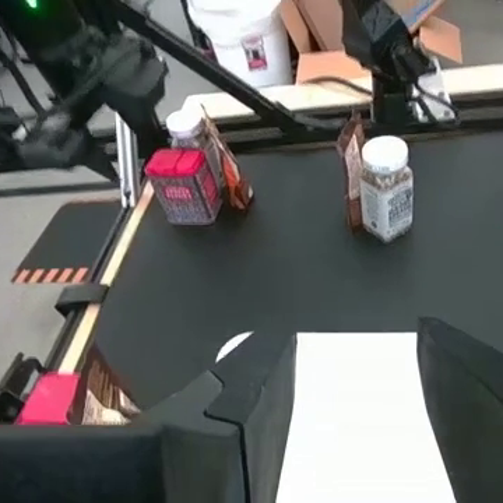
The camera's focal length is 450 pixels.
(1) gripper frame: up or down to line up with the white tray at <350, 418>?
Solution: down
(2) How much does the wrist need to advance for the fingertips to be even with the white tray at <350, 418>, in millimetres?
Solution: approx. 150 mm
